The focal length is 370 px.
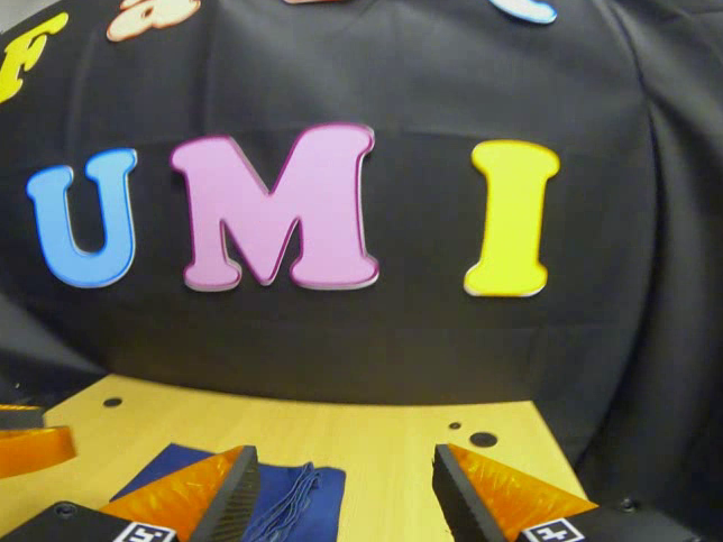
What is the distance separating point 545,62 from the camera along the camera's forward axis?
1.776ft

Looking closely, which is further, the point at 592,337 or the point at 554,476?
the point at 592,337

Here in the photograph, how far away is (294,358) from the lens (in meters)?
0.720

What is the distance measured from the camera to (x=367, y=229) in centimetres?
64.0

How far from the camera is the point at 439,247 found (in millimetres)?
640

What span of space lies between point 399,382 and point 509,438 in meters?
0.266

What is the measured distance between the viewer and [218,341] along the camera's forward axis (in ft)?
2.370

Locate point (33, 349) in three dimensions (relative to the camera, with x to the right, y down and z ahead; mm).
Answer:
(-912, 232, 669)

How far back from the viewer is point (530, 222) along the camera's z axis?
2.010ft

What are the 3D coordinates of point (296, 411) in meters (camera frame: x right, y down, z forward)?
(-0.138, 0.348, 0.723)

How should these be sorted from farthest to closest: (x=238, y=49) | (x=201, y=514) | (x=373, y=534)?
1. (x=238, y=49)
2. (x=373, y=534)
3. (x=201, y=514)

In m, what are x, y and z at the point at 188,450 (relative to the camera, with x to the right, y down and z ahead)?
(-0.331, 0.391, 0.555)

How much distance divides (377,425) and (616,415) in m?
0.590

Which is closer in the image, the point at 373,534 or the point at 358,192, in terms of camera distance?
the point at 373,534

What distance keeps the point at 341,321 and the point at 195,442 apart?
0.414m

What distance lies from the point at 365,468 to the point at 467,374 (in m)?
0.308

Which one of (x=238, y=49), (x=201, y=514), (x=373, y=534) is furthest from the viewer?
(x=238, y=49)

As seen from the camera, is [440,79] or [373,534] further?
[440,79]

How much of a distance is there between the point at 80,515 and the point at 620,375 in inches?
37.77

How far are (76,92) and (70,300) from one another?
22.94 inches

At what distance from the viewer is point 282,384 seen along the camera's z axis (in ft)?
2.437

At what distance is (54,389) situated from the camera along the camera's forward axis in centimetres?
71.8

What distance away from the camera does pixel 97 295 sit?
0.679m
